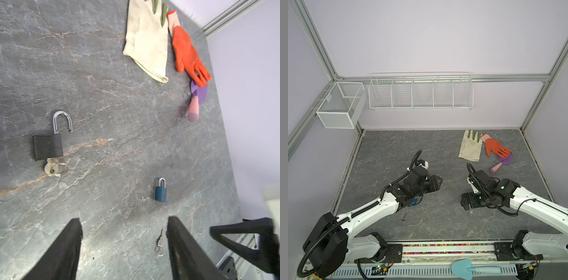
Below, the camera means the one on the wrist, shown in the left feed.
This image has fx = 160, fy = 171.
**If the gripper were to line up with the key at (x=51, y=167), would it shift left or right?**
My answer: left.

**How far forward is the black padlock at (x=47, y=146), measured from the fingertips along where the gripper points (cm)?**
Around 10.6 cm forward.

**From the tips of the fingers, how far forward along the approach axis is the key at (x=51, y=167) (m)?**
Close to 0.098 m.

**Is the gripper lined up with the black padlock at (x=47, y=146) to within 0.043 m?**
no

